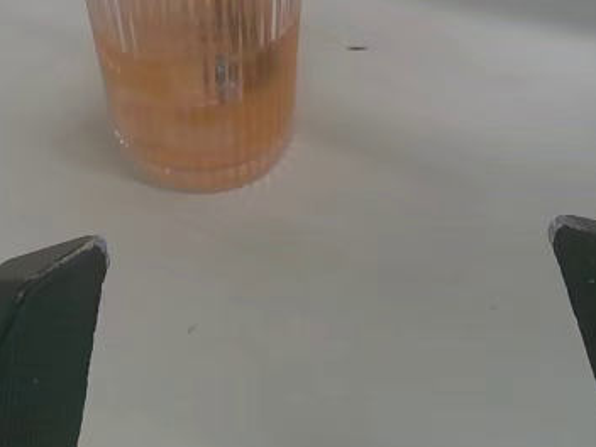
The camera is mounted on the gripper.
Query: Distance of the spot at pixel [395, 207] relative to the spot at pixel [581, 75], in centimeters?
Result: Straight line: 11.1 centimeters.
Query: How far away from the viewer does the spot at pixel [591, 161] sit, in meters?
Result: Somewhere near 0.248 meters.
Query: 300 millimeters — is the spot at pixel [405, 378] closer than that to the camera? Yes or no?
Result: Yes.
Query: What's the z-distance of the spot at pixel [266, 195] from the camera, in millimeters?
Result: That's 233 millimeters.
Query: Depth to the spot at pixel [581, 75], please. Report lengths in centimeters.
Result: Around 27.8 centimeters.
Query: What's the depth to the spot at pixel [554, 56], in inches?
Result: It's 11.2 inches away.
